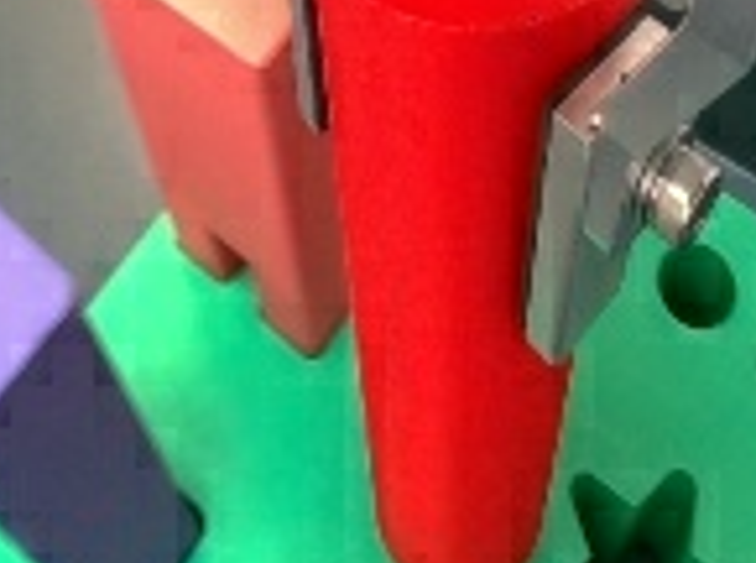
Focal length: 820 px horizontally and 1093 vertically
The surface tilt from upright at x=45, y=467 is 0 deg.
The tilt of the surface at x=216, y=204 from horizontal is 88 deg.
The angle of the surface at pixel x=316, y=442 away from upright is 89 deg.
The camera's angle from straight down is 34 deg.
